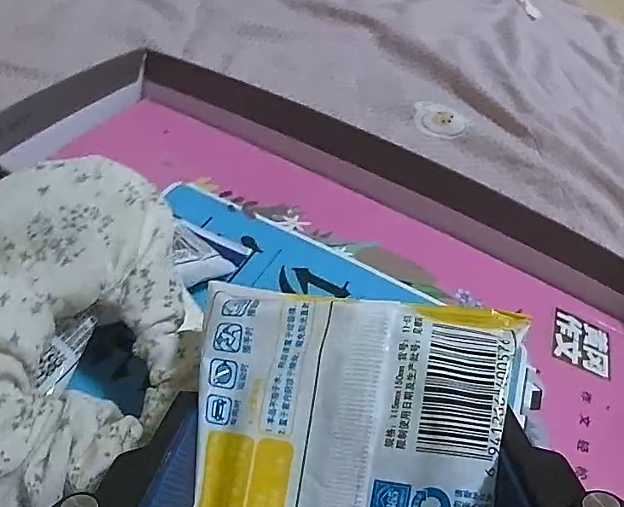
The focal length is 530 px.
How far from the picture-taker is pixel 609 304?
8.98 inches

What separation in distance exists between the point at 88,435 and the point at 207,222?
122 mm

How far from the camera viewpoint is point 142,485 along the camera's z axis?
0.268 feet

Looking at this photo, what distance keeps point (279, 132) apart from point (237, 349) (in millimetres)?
161

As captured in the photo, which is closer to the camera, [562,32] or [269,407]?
[269,407]

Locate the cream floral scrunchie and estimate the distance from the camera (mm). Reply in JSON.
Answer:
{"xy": [28, 313], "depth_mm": 101}

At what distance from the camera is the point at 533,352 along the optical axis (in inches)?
7.94

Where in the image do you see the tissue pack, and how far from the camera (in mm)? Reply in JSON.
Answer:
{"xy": [335, 501], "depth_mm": 95}

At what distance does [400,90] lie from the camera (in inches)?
12.84

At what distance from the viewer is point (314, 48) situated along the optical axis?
345 millimetres

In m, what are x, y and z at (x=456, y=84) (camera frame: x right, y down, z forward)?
(0.098, -0.117, 0.342)

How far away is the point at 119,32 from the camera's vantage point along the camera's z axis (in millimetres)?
308

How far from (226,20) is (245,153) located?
0.154 metres

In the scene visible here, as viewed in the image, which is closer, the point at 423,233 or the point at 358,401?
the point at 358,401

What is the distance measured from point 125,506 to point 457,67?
35.0 centimetres

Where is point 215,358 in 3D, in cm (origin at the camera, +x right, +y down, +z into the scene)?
(-2.1, 2.3, 11.4)

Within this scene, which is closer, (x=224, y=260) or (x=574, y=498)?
(x=574, y=498)

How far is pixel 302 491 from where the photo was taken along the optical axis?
98 millimetres

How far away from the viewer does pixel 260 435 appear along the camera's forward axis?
0.343 feet
